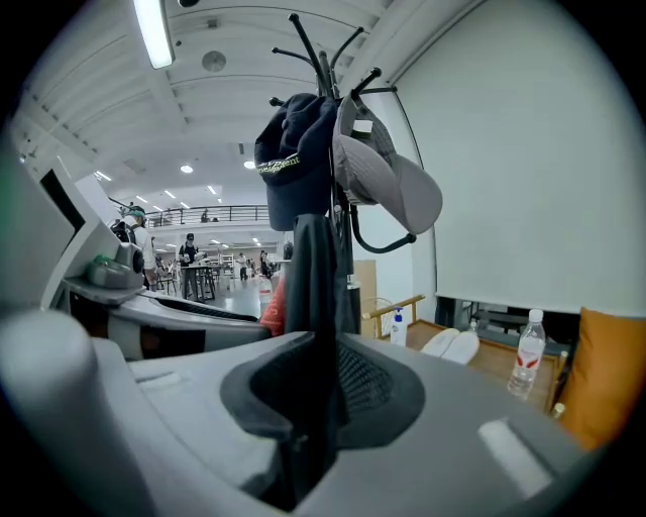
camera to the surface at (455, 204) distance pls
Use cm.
Roughly 67.9 centimeters from the viewpoint.
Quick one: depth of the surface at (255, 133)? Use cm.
Maybe 156.1 centimeters.
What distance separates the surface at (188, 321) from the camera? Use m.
Its depth is about 0.069 meters.
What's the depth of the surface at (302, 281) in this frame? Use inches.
The camera is 4.5 inches from the surface at (302, 281).
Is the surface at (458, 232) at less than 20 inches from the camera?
No.
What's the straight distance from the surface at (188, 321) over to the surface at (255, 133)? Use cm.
236.2 centimeters or so.
